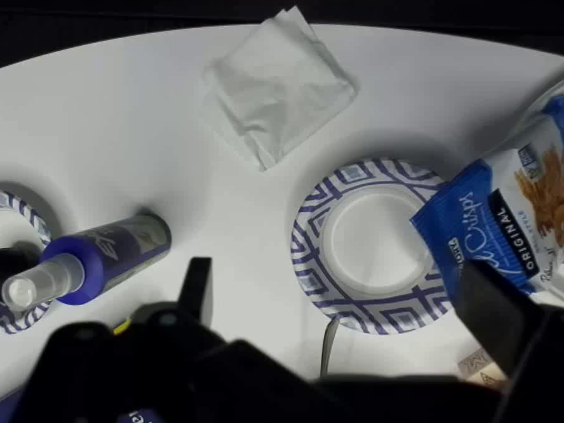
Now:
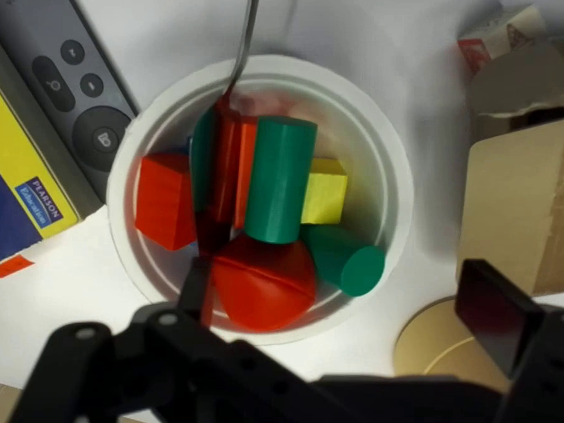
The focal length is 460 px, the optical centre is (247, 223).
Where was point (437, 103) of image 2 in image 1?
hidden
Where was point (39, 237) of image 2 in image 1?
out of view
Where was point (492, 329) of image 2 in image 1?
on the gripper
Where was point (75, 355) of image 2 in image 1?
on the gripper
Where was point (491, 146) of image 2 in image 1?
out of view
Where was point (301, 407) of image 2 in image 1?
on the gripper
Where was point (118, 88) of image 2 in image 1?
hidden
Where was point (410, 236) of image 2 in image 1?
out of view
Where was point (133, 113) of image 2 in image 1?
hidden
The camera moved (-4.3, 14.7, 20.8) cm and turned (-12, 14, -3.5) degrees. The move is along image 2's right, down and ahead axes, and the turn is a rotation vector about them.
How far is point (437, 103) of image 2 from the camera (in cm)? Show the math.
Same point in image 1: hidden, so can't triangulate
Depth ~ 27.4 cm
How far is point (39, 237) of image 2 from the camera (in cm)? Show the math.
Same point in image 1: out of view, so can't triangulate
Depth ~ 25.0 cm
